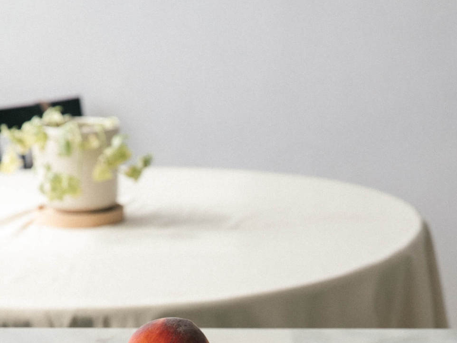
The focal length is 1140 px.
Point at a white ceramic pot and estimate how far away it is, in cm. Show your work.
Position in the image: (78, 166)
Edge pixels: (73, 119), (86, 210)
Size in the image = √((86 − 73)² + (210 − 119)²) = 92 px
Physical size ≈ 14.8 cm
Distance from the camera = focal length × physical size / size in the image = 1140 × 14.8 / 92 = 183.4 cm
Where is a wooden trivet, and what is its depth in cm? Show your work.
Position in the image: (79, 216)
Edge pixels: (35, 218), (124, 216)
Size in the image = √((124 − 35)² + (218 − 216)²) = 89 px
Physical size ≈ 14.2 cm
Distance from the camera = focal length × physical size / size in the image = 1140 × 14.2 / 89 = 181.9 cm
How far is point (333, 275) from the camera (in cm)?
152.6
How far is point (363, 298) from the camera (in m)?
1.565
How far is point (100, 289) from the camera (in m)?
1.457
